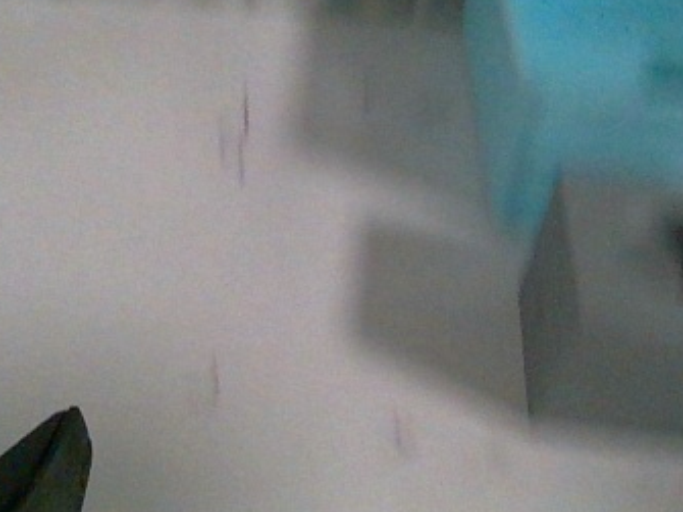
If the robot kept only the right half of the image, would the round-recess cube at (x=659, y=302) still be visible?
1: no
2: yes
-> 2: yes
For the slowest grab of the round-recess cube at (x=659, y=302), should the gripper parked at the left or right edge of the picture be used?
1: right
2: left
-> 2: left
